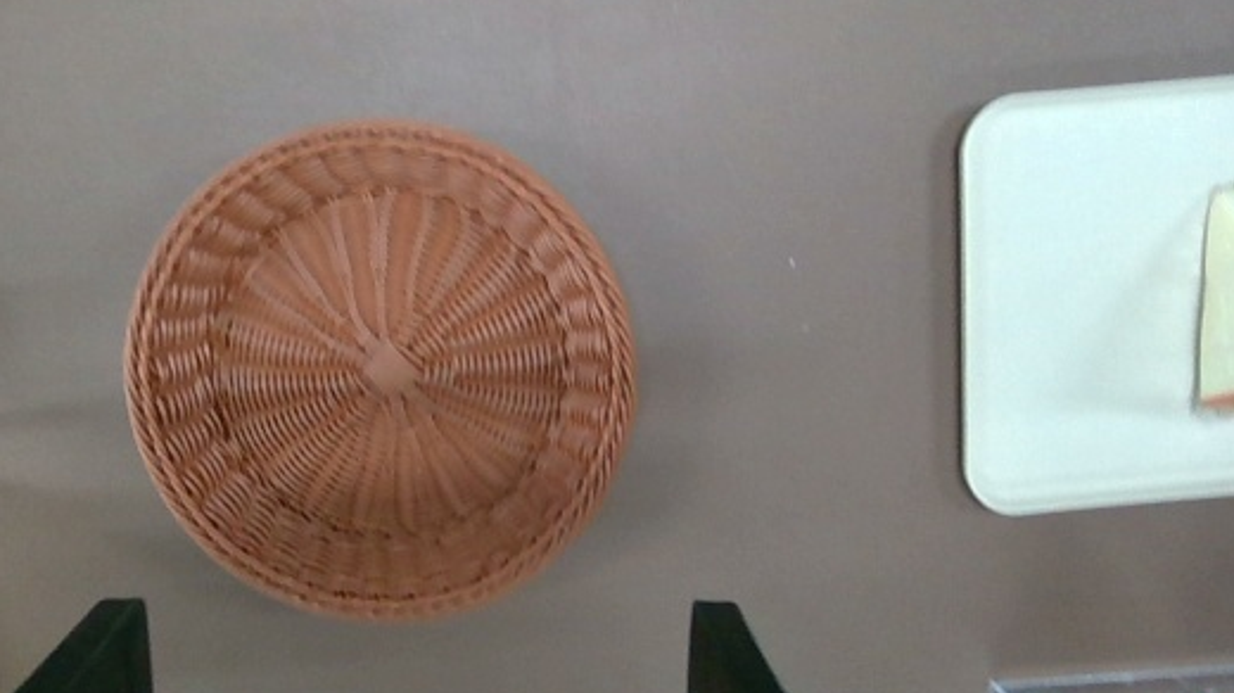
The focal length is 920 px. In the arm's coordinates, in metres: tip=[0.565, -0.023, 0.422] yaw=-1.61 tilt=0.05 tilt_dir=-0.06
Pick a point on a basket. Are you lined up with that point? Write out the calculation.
Basket: at (380, 369)
Going straight down, the gripper lands at: (471, 329)
Offset right in the picture ≈ -0.056 m
Offset up in the picture ≈ -0.023 m
Picture right, in the arm's axes = (cos(yaw), sin(yaw)) = (cos(-1.61), sin(-1.61)) = (-0.039, -0.999)
Picture up, in the arm's axes = (-sin(yaw), cos(yaw)) = (0.999, -0.039)
Move = offset right × picture right + offset up × picture up = -0.056 × (-0.039, -0.999) + (-0.023) × (0.999, -0.039) = (-0.021, 0.057) m
New position = tip + move = (0.565, -0.023) + (-0.021, 0.057) = (0.544, 0.034) m
Length of the move = √((-0.021)² + 0.057²) = 0.061 m
Lined up (within 0.02 m)? 0.061 ≥ 0.02, so no
